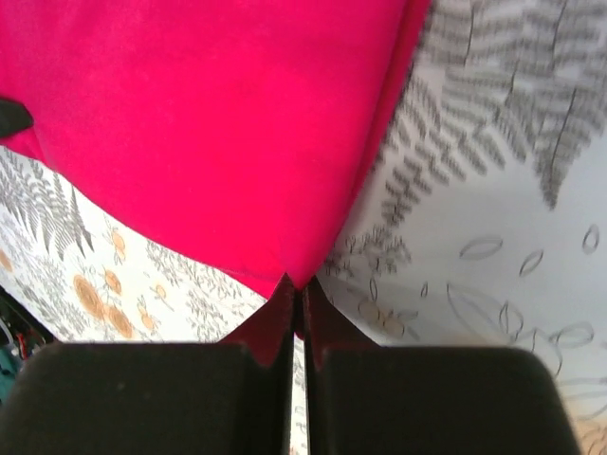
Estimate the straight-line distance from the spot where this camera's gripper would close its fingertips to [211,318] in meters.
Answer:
0.081

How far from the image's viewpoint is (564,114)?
86mm

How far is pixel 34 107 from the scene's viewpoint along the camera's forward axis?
0.212 m

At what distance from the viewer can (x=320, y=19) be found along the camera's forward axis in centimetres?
10.3

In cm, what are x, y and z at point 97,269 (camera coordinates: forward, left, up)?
(26.6, 14.8, -2.7)

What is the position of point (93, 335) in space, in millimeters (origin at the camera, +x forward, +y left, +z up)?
(325, 185, -91)

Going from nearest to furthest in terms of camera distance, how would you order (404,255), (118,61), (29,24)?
(404,255)
(118,61)
(29,24)

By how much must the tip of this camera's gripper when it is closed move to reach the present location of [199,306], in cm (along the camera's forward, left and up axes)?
(5.9, 5.7, -2.3)

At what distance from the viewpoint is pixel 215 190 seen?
0.509ft

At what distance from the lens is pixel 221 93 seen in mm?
135

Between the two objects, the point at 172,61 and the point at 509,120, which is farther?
the point at 172,61

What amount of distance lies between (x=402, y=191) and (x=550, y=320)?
0.056m

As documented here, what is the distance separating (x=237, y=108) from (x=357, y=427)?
0.402 feet

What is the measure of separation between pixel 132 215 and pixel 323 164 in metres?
0.126

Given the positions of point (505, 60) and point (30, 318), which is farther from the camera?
point (30, 318)

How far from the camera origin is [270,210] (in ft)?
0.466

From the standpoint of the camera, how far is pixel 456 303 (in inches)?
4.74

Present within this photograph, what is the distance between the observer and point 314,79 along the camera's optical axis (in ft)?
0.366

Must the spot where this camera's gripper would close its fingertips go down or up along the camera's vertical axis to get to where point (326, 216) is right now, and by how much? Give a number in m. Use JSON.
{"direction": "up", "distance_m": 0.024}

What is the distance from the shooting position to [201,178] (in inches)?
6.20

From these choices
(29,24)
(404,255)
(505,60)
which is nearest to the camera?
(505,60)

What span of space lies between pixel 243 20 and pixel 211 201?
71 mm

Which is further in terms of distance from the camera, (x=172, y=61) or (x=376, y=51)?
(x=172, y=61)

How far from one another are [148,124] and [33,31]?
9.0 centimetres

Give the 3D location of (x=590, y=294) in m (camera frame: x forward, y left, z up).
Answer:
(0.097, -0.076, -0.017)

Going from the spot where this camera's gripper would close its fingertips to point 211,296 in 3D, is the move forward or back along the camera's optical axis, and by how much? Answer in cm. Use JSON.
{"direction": "forward", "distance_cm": 4.7}

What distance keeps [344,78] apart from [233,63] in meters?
0.043
